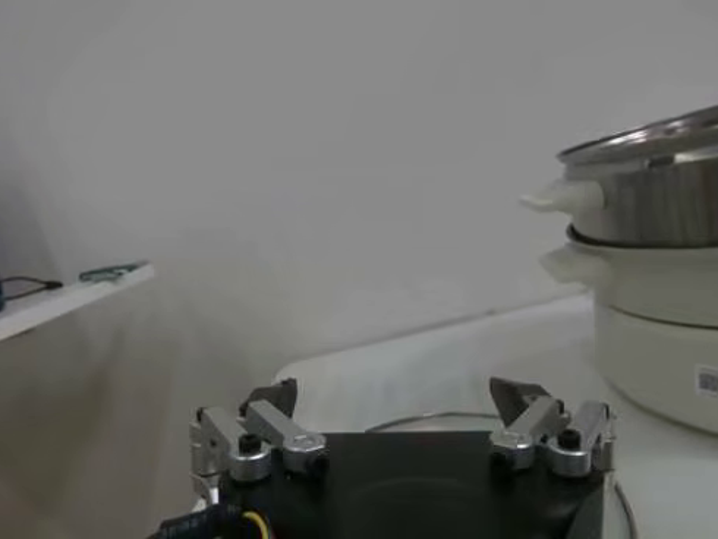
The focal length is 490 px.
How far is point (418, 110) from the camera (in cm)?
67.8
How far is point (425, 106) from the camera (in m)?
0.68
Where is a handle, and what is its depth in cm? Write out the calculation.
Position in the image: (572, 196)
Edges: (526, 194), (604, 198)
Size in the image = √((604 − 526)² + (198 − 194)²) = 78 px
Actual size ≈ 6.5 cm
Distance from the camera = focal length × actual size ÷ size in the image = 490 × 6.5 ÷ 78 = 40.8 cm
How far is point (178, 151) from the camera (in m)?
0.73
